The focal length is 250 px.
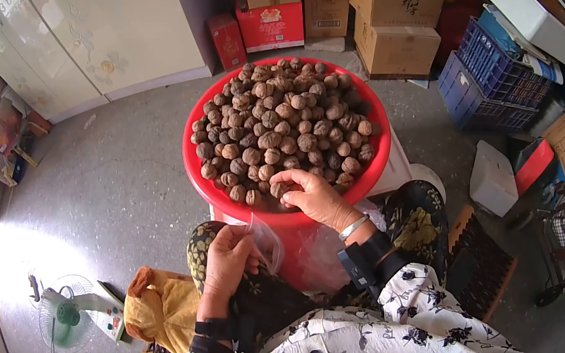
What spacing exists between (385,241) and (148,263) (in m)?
0.994

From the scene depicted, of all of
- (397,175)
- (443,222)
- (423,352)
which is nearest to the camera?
(423,352)

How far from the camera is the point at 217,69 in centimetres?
144.8

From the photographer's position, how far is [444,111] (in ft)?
3.751

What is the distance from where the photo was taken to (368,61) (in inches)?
47.83

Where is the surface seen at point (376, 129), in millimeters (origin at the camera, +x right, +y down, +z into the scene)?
(213, -110, 545)

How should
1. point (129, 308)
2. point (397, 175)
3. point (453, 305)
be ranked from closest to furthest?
point (453, 305)
point (129, 308)
point (397, 175)

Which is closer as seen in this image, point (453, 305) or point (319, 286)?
point (453, 305)

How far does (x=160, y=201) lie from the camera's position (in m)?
1.067

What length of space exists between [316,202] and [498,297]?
655 millimetres

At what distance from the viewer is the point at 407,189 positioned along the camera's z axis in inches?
19.67

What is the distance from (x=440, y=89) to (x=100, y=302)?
208.5cm

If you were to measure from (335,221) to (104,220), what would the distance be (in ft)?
4.151

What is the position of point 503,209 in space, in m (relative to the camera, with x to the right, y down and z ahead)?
(0.982, 0.122, 0.801)

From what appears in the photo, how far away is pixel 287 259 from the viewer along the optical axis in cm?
55.7

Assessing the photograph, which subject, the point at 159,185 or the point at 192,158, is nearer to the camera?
the point at 192,158

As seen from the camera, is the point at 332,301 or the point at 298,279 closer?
the point at 332,301

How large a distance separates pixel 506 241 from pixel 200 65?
1.809 m

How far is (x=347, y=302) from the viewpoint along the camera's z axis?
18.23 inches

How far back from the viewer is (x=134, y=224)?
3.446ft

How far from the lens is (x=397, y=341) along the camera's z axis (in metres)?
0.226

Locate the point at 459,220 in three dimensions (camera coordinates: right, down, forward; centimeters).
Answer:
(50.5, 11.5, 59.0)

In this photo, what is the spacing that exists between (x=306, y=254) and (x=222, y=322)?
0.914 ft
